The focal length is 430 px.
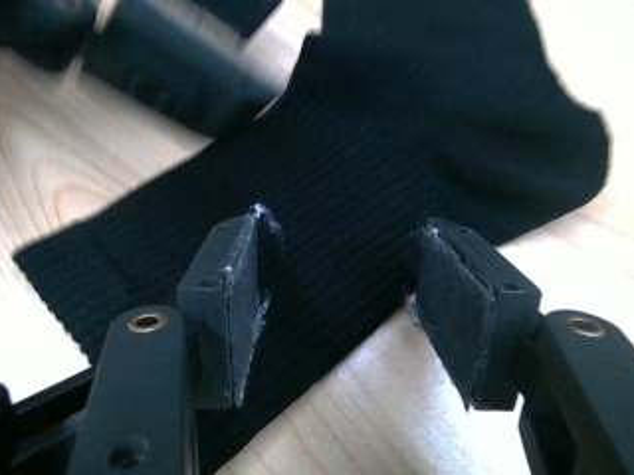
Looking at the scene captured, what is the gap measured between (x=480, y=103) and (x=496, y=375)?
3.54 inches

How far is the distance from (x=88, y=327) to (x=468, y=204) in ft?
0.33

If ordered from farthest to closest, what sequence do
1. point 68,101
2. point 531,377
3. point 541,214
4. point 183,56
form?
point 68,101
point 541,214
point 183,56
point 531,377

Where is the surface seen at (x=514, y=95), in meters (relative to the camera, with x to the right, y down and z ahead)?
(0.062, -0.045, 0.137)

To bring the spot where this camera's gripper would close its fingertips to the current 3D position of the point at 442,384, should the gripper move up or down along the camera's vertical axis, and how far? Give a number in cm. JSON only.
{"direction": "down", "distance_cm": 2.9}

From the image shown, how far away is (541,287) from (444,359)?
0.160ft

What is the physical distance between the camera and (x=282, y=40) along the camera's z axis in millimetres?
160

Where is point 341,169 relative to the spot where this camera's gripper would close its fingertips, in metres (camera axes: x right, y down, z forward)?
(0.001, -0.025, 0.007)

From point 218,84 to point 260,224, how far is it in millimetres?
35

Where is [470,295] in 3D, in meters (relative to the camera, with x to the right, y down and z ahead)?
(0.026, 0.010, 0.073)

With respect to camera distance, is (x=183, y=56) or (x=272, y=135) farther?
(x=272, y=135)

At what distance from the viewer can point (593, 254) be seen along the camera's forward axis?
0.12m

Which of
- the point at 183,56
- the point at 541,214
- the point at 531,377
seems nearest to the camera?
the point at 531,377

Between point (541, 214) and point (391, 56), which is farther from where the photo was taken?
point (391, 56)

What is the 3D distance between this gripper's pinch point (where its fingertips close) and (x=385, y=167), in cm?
3.1

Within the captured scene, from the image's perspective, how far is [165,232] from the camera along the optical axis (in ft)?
0.35

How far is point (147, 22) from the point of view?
8.2 cm

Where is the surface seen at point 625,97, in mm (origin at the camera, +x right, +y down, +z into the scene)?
(107, -48, 151)

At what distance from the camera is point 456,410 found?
100 millimetres

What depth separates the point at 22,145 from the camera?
0.439 feet

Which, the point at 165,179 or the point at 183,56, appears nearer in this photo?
the point at 183,56

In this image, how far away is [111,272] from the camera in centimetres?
10.2

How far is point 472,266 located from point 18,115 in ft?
0.49

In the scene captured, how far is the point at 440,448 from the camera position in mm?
96

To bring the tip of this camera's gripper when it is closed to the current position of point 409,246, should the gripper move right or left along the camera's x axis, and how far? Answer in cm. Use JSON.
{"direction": "right", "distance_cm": 1.7}

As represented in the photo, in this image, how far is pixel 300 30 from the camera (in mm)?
163
